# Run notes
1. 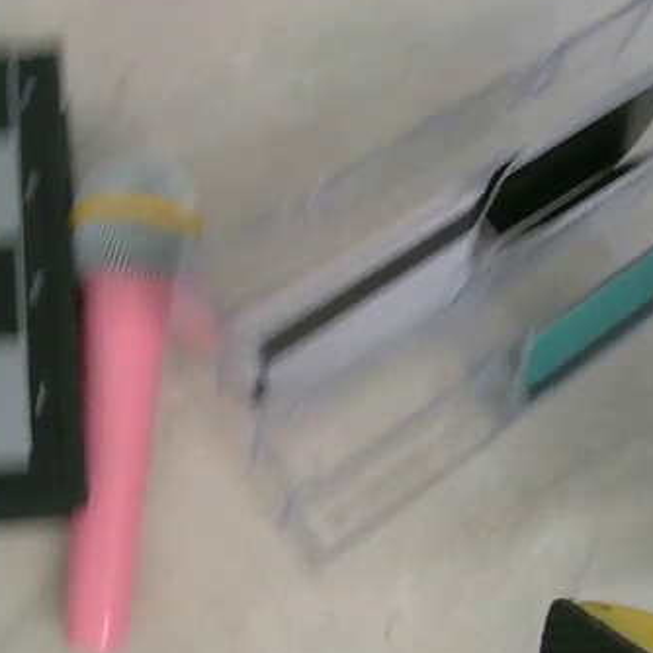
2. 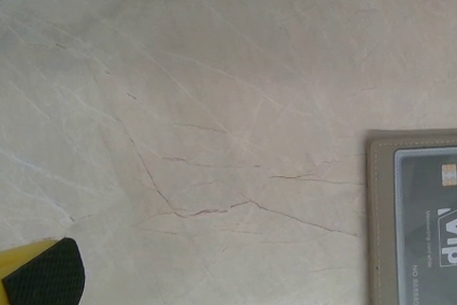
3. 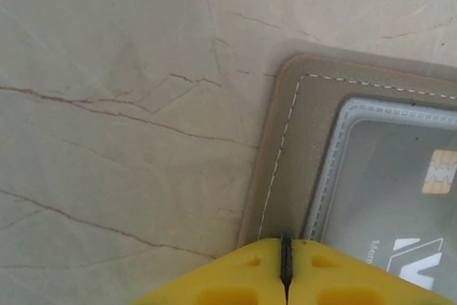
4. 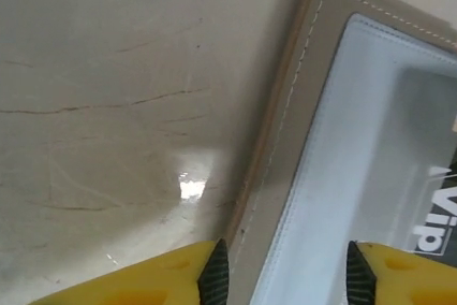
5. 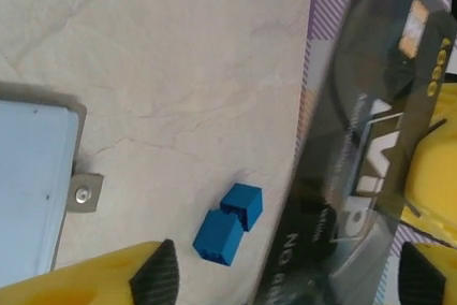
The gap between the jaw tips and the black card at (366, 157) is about 29 mm.
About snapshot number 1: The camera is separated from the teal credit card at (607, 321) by 302 mm.
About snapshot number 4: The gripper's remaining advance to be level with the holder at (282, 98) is 28 mm.
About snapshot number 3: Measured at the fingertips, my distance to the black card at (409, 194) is 33 mm.
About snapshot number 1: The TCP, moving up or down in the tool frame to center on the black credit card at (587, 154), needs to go 18 mm up.
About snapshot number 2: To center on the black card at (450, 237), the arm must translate right.
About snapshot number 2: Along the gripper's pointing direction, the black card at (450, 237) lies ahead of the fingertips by 98 mm.
